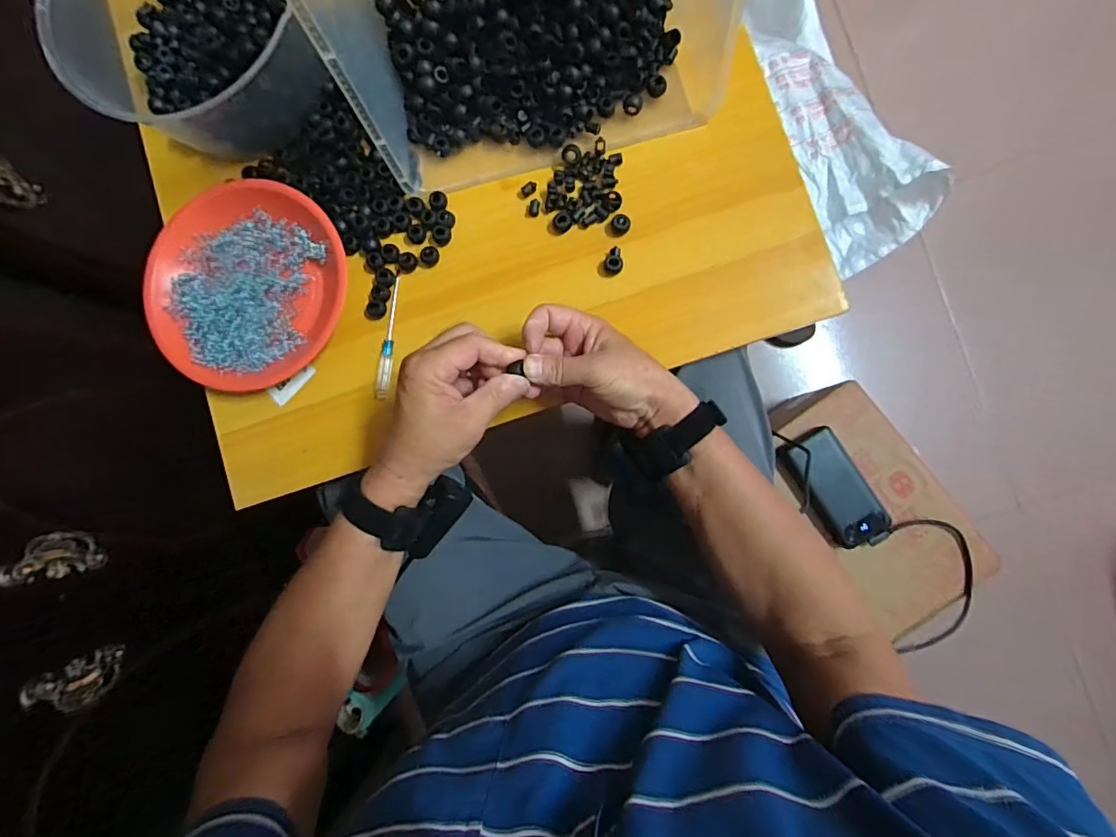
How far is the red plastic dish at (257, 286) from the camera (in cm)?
49.0
